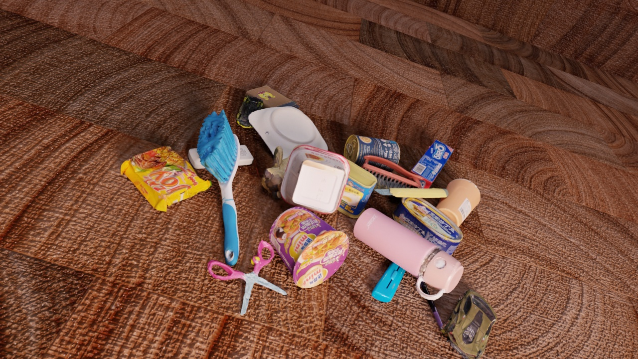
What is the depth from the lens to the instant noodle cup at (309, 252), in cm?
75.0
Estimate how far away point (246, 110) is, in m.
1.06
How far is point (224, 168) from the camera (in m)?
0.78
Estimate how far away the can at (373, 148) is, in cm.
105.7
